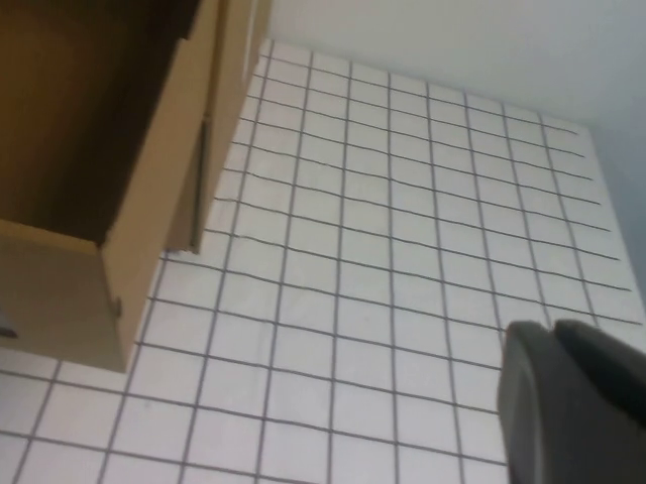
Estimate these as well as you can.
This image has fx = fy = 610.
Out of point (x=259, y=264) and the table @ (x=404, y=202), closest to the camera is point (x=259, y=264).
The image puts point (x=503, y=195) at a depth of 658 mm.
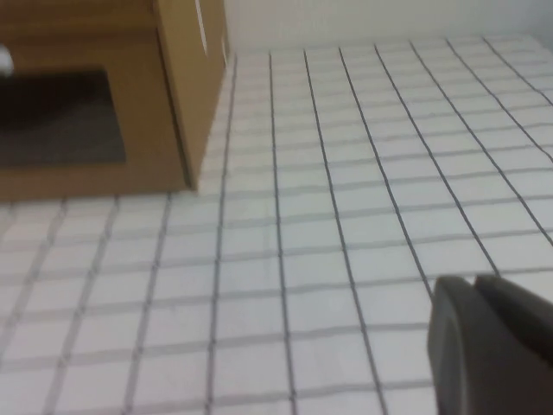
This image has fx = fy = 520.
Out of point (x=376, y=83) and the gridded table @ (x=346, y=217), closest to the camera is the gridded table @ (x=346, y=217).
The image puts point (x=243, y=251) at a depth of 401 mm.
